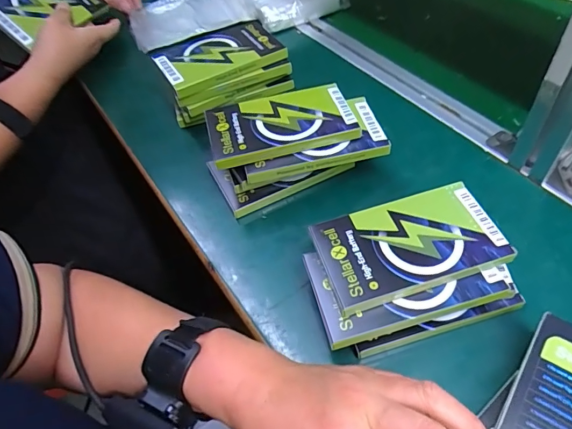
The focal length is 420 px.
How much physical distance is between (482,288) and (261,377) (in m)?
0.168

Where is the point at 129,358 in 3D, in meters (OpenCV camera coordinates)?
(-0.117, 0.109, 0.325)

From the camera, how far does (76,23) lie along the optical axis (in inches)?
22.06

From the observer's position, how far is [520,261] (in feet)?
1.127

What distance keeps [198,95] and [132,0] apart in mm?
278

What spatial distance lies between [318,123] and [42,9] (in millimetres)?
410

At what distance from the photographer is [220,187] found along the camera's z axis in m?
0.420

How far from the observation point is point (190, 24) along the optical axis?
2.062 ft

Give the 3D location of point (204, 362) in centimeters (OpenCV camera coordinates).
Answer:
(-5.4, 10.0, 28.8)

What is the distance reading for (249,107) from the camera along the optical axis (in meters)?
0.409

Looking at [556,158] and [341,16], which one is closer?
[556,158]

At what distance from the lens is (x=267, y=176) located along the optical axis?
1.241 ft

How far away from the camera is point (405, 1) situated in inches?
23.45

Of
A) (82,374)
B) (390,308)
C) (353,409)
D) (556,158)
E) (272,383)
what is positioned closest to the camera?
(353,409)

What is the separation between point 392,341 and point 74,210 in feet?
1.739

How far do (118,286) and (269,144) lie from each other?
0.177 m

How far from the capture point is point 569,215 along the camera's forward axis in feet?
1.214

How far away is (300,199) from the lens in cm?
41.9

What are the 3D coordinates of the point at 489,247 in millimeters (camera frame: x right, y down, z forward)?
(150, 24, 301)

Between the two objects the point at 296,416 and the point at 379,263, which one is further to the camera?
the point at 379,263

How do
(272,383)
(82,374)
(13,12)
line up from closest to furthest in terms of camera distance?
(272,383) < (82,374) < (13,12)

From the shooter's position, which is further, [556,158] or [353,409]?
[556,158]
